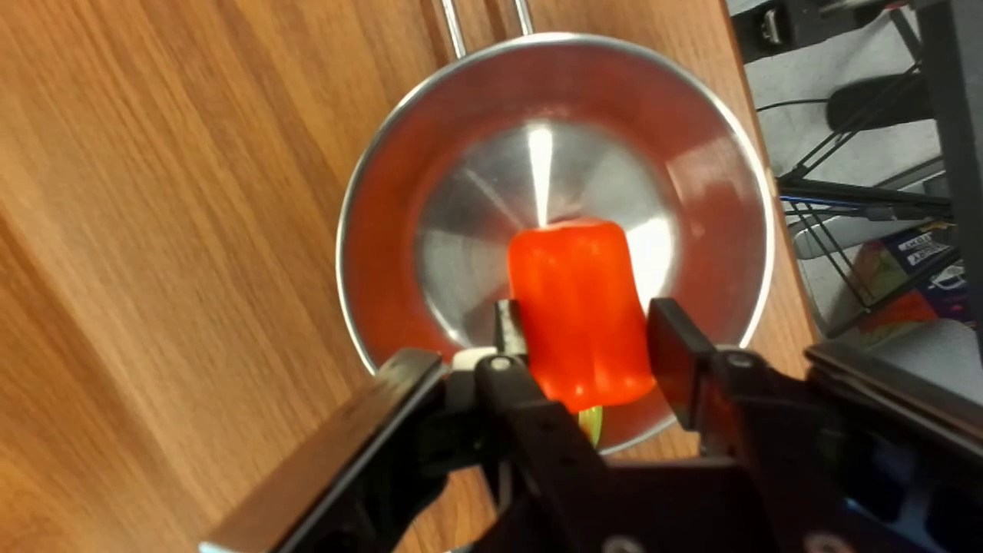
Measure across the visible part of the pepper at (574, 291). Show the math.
Real size: about 5.6 cm
Edge pixels: (559, 224), (601, 405)
Apparent size = sqrt((601 - 559)^2 + (405 - 224)^2) = 186 px
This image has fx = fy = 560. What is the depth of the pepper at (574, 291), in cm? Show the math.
Depth = focal length * real size / apparent size = 560 * 5.6 / 186 = 16.9 cm
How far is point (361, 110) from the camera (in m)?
0.19
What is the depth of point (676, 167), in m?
0.19
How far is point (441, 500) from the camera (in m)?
0.23
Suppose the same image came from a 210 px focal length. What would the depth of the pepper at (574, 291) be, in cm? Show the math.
Depth = focal length * real size / apparent size = 210 * 5.6 / 186 = 6.3 cm
